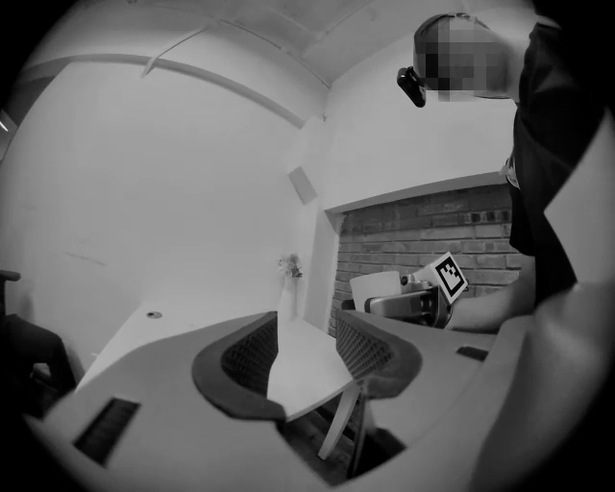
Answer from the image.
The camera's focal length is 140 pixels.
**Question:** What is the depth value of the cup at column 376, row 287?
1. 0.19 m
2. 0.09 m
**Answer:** 1.

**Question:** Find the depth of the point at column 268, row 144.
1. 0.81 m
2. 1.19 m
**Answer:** 1.

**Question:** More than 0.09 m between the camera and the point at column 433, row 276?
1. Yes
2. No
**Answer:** 1.

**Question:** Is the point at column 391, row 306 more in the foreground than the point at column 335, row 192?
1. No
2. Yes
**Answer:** 2.

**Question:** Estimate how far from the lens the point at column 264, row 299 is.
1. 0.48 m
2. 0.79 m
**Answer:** 2.

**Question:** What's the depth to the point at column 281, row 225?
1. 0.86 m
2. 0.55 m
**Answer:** 1.

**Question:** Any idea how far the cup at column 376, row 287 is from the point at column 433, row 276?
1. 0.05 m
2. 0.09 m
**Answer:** 2.

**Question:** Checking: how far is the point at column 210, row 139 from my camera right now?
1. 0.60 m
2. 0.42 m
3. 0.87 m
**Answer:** 1.

